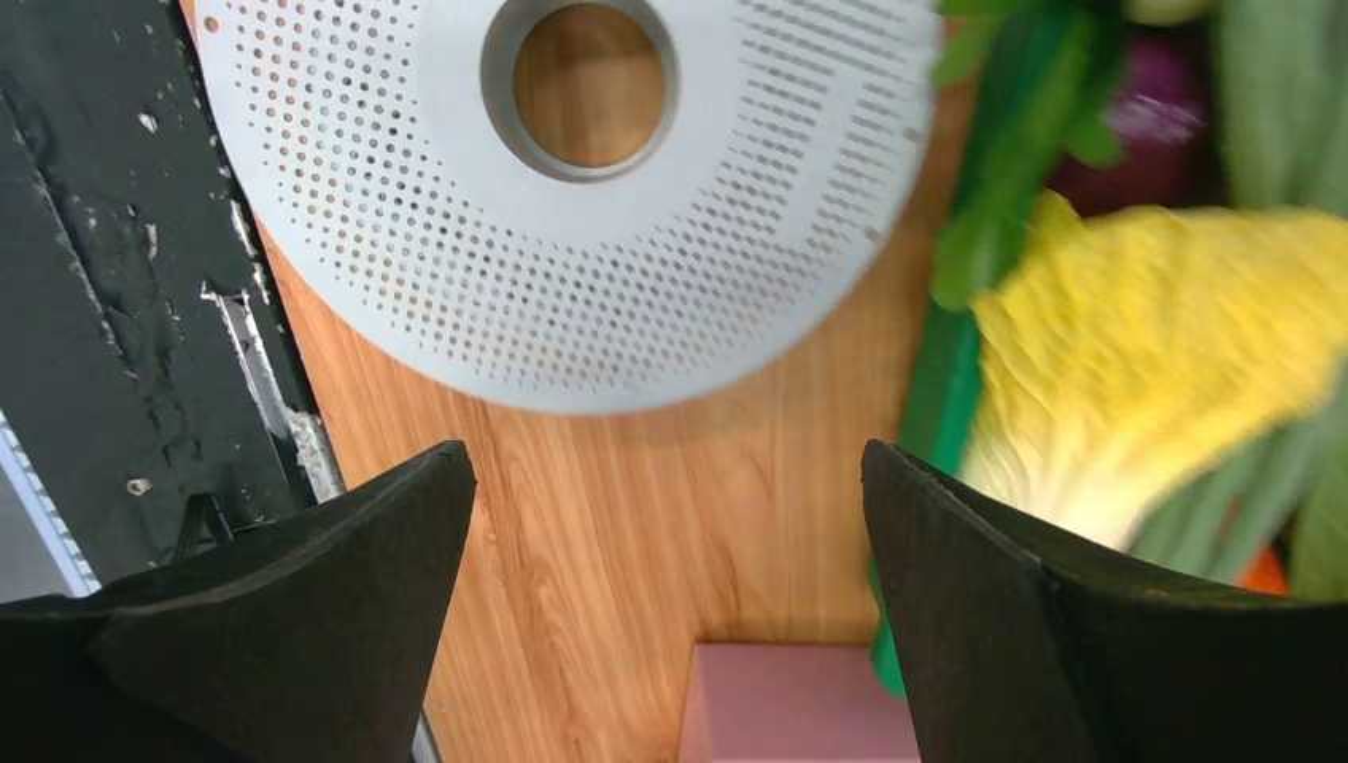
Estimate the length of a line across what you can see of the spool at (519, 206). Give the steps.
Real span ≈ 18.7 cm
Edges: (253, 206), (900, 206)
Span in the image = 900 - 253 = 647 px
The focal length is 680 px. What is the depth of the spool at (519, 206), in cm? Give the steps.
Depth = focal length × real span / span in the image = 680 × 18.7 / 647 = 19.7 cm
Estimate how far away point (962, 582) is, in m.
0.10
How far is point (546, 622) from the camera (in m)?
0.33
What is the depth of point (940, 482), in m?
0.11
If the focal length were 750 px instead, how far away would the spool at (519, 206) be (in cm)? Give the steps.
Depth = focal length × real span / span in the image = 750 × 18.7 / 647 = 21.7 cm
